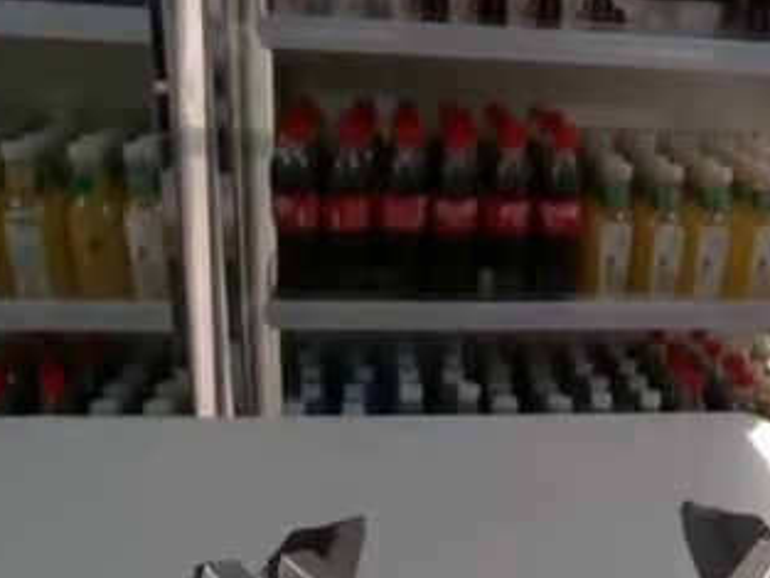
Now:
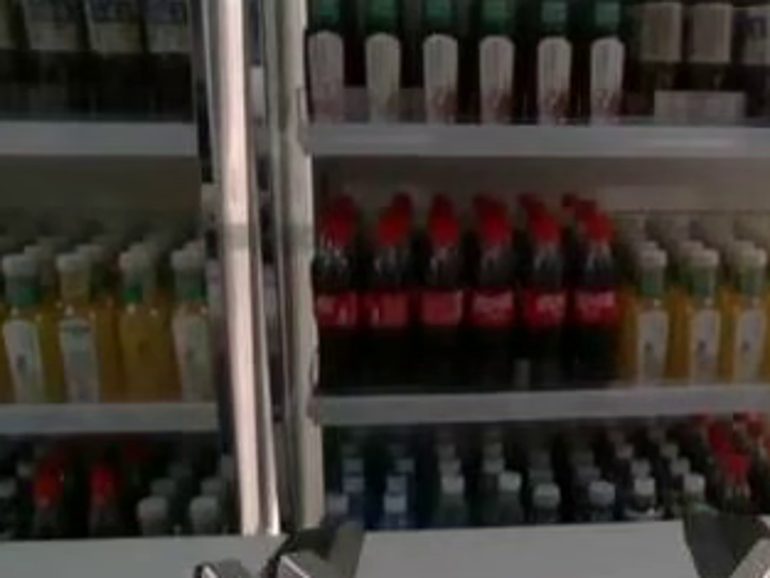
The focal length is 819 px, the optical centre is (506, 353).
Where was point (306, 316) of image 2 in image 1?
[264, 219]
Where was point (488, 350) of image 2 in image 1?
[450, 258]
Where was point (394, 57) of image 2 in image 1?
out of view
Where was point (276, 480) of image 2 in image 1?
[232, 382]
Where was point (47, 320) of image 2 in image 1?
out of view
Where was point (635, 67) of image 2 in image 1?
out of view
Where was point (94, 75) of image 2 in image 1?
out of view
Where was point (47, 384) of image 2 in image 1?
out of view
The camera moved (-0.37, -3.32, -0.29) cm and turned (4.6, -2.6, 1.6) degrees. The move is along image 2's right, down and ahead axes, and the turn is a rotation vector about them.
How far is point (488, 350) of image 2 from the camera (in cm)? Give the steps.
In image 1: (450, 258)
Lens distortion: small
Without the rotation = (450, 258) rotated by (-4.6, 2.6, -1.6) degrees = (486, 325)
Shift in y = 325 - 350 = -25 px
Pixels from centre = 325 - 353 = -28 px
Depth = (focal length * move down - pixels from centre * move ahead) / shift = (819 * (-3.32) - (-28) * (-0.29)) / (-25) = (-2719.08 - 8.12) / (-25) = -2727.2 / (-25) = 109.1 cm
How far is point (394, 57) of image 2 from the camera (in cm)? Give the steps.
In image 1: out of view, so can't triangulate
Estimated depth: about 103.7 cm
